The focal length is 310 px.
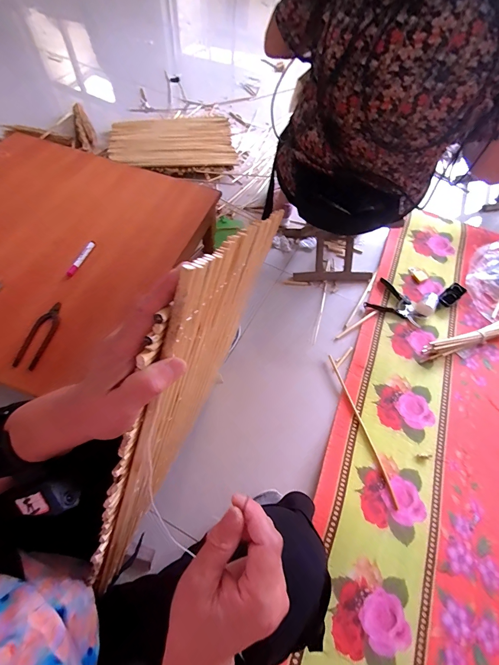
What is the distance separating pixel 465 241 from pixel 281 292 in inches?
28.94

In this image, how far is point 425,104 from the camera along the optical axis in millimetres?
530

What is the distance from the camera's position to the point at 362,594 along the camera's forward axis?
617 mm

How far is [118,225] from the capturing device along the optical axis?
2.672 feet

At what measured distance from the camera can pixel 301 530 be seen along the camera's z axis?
0.31 m

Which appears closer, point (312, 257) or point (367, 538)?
point (367, 538)

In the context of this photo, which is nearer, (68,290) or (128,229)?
(68,290)

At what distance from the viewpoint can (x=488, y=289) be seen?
102.3 centimetres

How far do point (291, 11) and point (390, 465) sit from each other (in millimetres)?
999

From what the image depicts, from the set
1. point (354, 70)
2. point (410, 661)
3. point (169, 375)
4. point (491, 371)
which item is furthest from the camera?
point (491, 371)

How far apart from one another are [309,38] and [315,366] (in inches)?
29.06

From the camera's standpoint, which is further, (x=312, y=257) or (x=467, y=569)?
(x=312, y=257)

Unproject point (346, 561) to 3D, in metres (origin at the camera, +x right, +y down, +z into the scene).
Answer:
(0.201, 0.476, 0.641)

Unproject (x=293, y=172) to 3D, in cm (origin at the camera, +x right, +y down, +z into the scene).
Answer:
(10.8, -39.3, 75.5)

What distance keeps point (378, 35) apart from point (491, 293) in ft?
2.84

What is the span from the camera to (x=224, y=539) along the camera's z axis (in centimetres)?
21.8

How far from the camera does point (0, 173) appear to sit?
89.3 centimetres

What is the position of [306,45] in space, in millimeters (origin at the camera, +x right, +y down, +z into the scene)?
(113, -574, 616)

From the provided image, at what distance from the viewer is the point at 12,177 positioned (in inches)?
34.15

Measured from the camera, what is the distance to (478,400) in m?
0.84

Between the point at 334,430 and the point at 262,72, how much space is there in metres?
2.18

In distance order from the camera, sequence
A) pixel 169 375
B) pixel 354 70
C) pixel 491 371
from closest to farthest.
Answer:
pixel 169 375, pixel 354 70, pixel 491 371

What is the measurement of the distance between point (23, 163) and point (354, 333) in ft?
3.61
